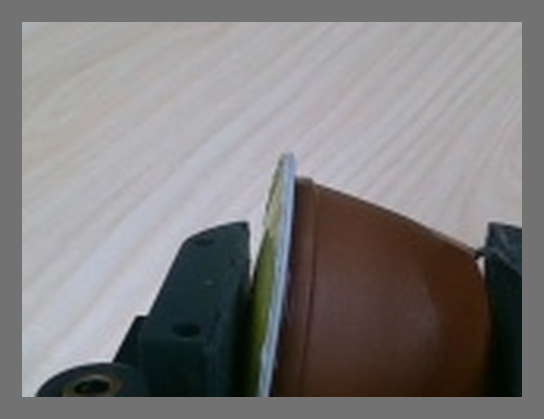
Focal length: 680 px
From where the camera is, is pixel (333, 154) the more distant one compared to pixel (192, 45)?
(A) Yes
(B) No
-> (B) No
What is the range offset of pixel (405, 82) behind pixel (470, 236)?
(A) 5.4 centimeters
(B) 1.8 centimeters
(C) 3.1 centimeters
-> (A) 5.4 centimeters
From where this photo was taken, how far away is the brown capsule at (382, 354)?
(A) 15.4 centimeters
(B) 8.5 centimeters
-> (B) 8.5 centimeters
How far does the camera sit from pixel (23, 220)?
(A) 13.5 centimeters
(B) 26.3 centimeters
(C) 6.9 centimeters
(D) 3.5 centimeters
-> (B) 26.3 centimeters
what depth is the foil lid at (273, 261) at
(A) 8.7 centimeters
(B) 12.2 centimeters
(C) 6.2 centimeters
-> (A) 8.7 centimeters
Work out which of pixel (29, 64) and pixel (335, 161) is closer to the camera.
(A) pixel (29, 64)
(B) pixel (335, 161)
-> (B) pixel (335, 161)
